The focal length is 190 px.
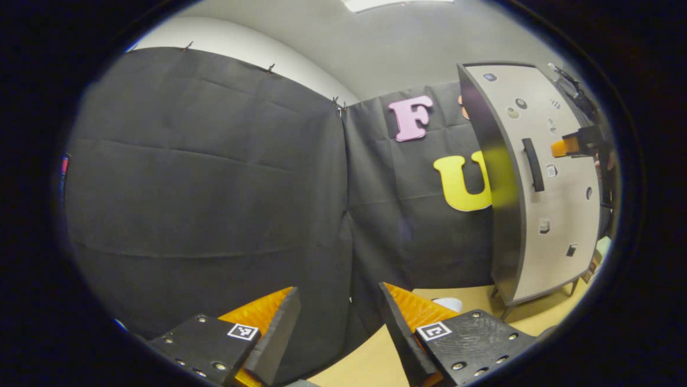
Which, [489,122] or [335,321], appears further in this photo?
[335,321]

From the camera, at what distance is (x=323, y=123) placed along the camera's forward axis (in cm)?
125.9

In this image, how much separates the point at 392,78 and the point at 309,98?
6.975 feet

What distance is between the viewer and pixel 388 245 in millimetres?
1071

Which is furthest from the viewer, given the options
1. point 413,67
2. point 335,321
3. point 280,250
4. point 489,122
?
point 413,67

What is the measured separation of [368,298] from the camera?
106.6cm

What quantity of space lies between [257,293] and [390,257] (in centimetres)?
77.9

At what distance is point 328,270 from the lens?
0.959 metres

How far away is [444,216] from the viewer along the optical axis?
0.921m

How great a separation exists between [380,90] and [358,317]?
3.595 m

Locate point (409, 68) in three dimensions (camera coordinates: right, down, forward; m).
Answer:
(1.037, -2.175, 2.131)

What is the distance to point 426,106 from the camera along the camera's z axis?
108.4 centimetres

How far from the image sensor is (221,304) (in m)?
0.475

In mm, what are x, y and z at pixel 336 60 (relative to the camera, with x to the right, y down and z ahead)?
(-86, -2238, 2118)

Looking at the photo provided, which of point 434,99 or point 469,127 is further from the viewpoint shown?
point 434,99

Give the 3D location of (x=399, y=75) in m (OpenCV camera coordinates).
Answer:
(0.911, -2.144, 2.345)

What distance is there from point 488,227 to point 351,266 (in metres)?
0.868

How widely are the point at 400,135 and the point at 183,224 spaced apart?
50.64 inches

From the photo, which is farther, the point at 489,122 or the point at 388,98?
the point at 388,98

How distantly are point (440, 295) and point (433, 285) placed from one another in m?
0.119

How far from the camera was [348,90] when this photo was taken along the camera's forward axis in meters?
2.853

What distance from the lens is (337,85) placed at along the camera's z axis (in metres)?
2.534

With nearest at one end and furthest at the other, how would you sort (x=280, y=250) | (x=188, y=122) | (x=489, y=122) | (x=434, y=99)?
(x=489, y=122)
(x=188, y=122)
(x=280, y=250)
(x=434, y=99)
